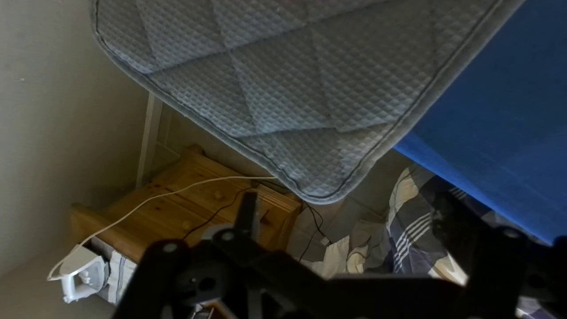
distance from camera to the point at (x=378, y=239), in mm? about 933 mm
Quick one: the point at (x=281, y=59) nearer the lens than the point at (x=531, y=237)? yes
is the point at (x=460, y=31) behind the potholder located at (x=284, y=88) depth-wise no
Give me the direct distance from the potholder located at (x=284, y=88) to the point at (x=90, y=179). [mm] about 1451 mm
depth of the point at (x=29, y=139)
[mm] about 1016 mm
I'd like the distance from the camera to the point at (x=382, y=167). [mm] about 1290 mm
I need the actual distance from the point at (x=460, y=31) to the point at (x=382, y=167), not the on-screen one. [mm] about 1194 mm
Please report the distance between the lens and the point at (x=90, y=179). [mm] about 1366 mm
